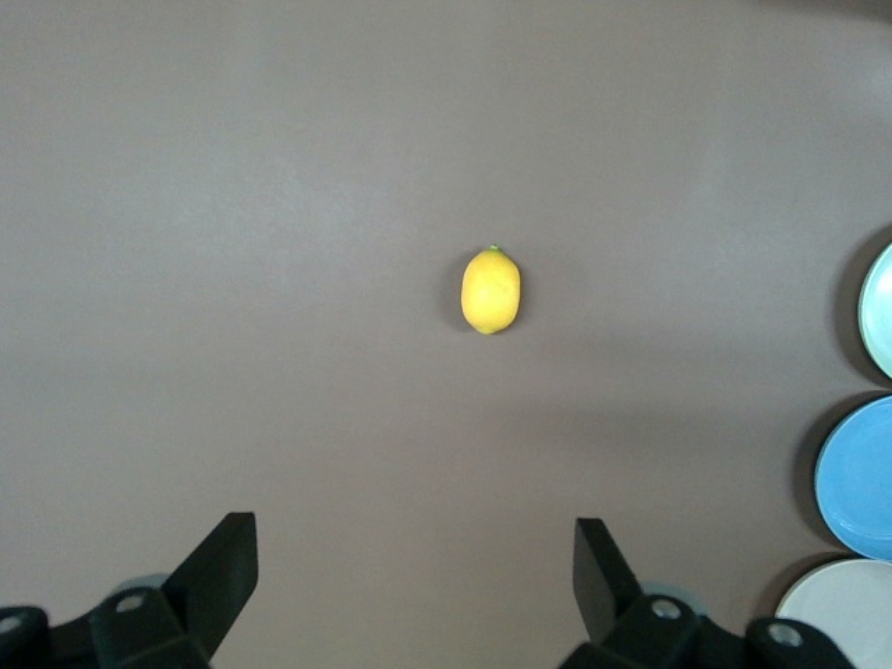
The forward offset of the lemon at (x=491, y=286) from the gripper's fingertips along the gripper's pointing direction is 39.4 cm.
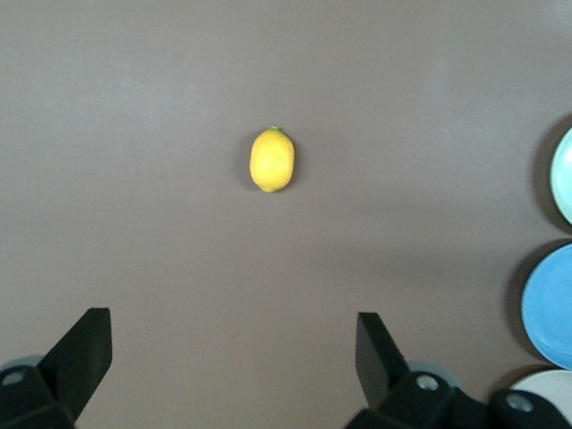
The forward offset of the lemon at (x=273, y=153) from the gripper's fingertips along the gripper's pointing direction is 41.2 cm.
